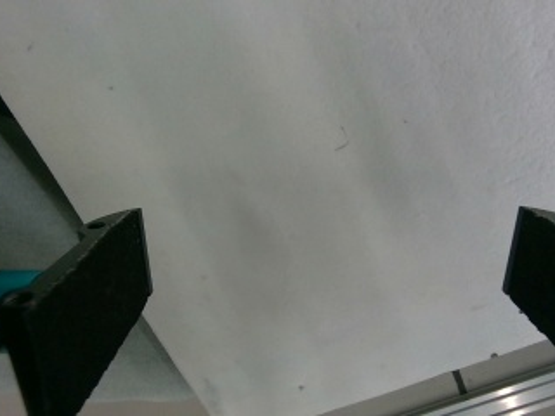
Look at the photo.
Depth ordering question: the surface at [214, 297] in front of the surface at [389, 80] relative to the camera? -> no
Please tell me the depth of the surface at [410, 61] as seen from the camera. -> 121 millimetres
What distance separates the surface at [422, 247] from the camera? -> 139 millimetres
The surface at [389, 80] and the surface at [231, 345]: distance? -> 118 millimetres
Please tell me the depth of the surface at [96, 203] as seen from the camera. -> 140 millimetres
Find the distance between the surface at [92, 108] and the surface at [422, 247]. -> 127 millimetres
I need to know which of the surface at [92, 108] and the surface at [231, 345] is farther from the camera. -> the surface at [231, 345]
